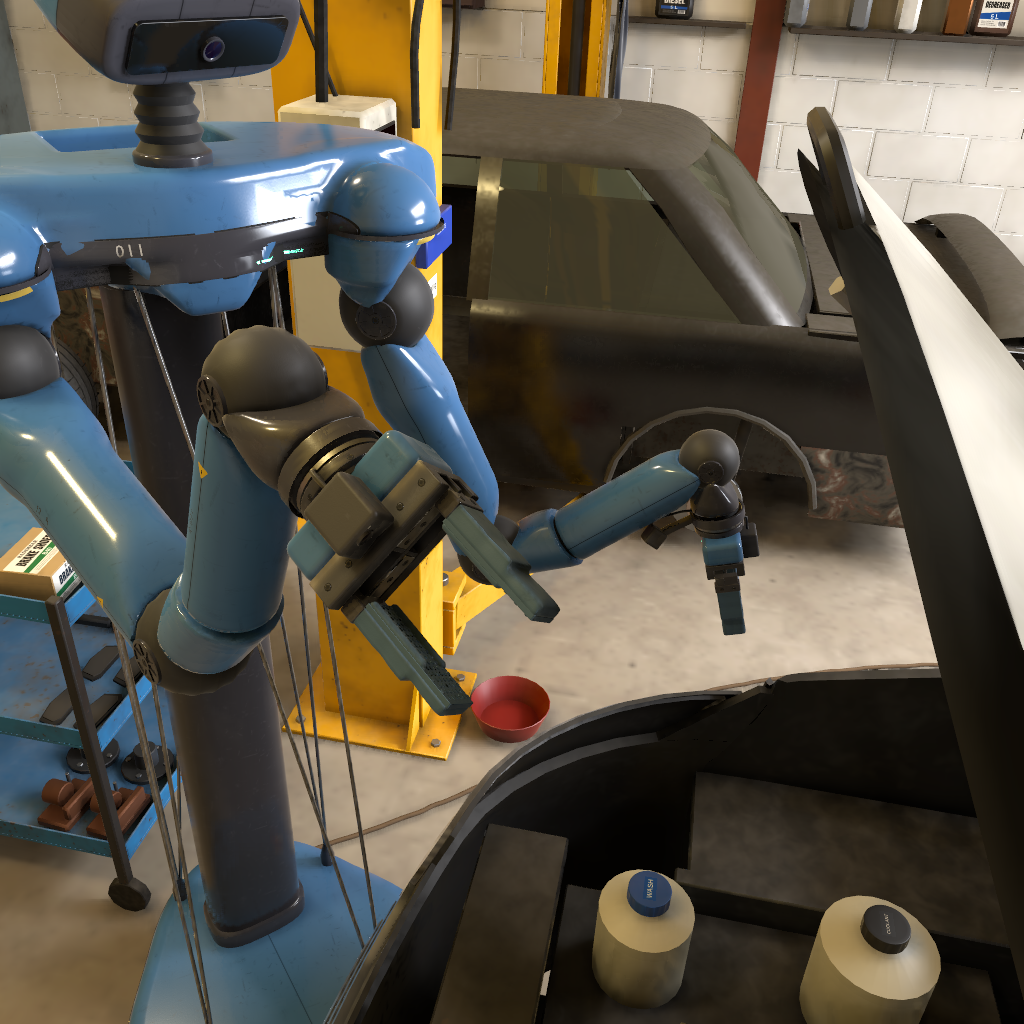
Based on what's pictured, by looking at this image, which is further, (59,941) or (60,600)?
(59,941)

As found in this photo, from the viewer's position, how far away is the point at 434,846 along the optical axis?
1298mm

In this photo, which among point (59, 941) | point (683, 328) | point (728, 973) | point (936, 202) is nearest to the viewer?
point (728, 973)

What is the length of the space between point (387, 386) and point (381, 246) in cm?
17.6

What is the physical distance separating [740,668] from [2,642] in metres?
1.99

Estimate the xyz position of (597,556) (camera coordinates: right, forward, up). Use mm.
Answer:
(302, 3390, -157)

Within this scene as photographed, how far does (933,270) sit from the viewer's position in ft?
1.32

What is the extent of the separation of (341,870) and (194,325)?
3.866 ft

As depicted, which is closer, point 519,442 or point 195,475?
point 195,475

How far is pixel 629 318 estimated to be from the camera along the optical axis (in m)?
3.00

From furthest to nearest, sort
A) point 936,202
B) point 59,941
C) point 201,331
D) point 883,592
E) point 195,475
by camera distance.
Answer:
point 936,202 > point 883,592 > point 59,941 > point 201,331 > point 195,475

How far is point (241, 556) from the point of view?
656mm

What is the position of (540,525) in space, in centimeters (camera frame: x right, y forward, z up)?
(3.8, 126.6, -1.8)

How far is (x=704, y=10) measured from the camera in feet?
15.33

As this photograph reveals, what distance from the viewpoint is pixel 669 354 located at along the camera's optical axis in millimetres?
3000

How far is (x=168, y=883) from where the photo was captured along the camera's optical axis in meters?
2.17

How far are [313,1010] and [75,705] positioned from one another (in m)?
0.70

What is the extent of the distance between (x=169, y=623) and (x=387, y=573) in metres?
0.29

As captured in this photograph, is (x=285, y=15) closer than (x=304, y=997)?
Yes

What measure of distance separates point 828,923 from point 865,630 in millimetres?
1955

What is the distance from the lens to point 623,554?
11.178 ft

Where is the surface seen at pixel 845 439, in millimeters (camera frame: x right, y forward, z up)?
(1055, 3034, 229)

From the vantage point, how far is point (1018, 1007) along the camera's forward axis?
141.0 cm
